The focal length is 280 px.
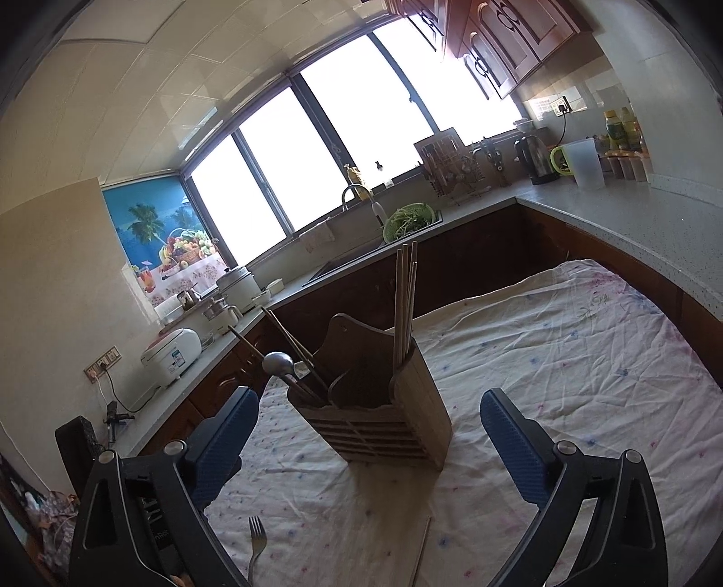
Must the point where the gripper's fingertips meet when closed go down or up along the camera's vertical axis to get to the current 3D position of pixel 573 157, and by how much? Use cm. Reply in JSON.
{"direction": "up", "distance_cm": 51.2}

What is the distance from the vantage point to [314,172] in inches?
72.09

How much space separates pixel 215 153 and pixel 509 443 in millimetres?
2637

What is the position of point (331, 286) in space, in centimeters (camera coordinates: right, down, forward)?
(-17.6, -11.1, 135.6)

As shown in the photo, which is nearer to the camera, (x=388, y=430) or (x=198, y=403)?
(x=388, y=430)

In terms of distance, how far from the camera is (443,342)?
18.56 inches

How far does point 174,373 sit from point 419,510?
1.323m

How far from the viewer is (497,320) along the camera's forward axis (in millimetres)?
438

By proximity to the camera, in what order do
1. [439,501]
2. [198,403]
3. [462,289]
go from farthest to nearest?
[462,289]
[198,403]
[439,501]

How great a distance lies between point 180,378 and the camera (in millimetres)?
1122

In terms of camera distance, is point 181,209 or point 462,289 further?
point 181,209

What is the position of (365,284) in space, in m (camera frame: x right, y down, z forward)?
(-0.007, -0.118, 1.314)

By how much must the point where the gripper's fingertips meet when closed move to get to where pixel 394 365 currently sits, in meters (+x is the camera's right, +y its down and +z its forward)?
(0.023, 0.013, 0.116)

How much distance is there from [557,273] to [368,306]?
1.004 meters

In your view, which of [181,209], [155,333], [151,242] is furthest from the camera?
[181,209]

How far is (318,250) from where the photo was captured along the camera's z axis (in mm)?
1868

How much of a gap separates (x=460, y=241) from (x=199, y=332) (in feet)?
5.315

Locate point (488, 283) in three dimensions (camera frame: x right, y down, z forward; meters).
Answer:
(0.553, -0.120, 1.183)

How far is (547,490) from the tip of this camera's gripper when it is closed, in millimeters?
92

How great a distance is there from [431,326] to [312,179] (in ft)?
5.743

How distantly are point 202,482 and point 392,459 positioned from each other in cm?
26.6

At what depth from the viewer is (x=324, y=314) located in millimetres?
1438

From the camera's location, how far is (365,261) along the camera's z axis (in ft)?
4.123

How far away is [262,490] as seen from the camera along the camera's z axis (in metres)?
0.342

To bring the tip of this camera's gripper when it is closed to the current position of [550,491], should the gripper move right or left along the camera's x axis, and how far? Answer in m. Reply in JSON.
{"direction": "right", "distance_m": 0.051}

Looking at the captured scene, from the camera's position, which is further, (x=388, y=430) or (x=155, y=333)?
(x=155, y=333)

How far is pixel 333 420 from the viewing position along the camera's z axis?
0.924ft
